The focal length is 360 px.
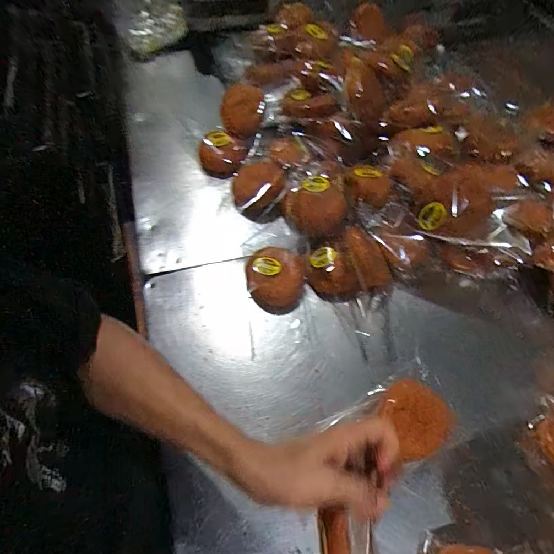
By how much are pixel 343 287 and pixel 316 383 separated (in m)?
0.15

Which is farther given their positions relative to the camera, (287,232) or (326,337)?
(287,232)

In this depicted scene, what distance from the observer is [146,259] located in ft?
1.99

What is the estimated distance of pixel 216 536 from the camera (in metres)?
0.42

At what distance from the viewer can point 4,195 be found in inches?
28.14

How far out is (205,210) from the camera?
65.5 centimetres

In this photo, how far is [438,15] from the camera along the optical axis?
95.7 centimetres

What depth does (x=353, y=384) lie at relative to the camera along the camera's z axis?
1.656ft

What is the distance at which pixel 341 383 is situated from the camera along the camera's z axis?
50.5 cm

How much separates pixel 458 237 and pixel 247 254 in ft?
1.08

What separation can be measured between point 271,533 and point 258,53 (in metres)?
0.84

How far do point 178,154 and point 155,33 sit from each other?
0.41 metres

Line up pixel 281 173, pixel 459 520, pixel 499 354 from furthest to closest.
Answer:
pixel 281 173 > pixel 499 354 > pixel 459 520

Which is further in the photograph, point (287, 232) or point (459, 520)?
point (287, 232)

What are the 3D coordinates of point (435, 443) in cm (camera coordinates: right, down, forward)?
(20.4, 21.5, 45.9)

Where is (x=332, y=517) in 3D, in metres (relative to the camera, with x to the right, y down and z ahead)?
(0.042, 0.185, 0.273)

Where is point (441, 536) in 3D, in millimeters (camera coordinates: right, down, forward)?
(199, 314, 430)

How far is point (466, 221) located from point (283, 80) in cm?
47.7

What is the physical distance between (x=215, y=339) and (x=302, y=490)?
29.8 cm

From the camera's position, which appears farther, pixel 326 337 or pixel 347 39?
pixel 347 39

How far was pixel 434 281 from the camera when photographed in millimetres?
589

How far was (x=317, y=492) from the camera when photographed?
0.868ft

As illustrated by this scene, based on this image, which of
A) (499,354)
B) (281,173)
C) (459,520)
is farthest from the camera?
(281,173)
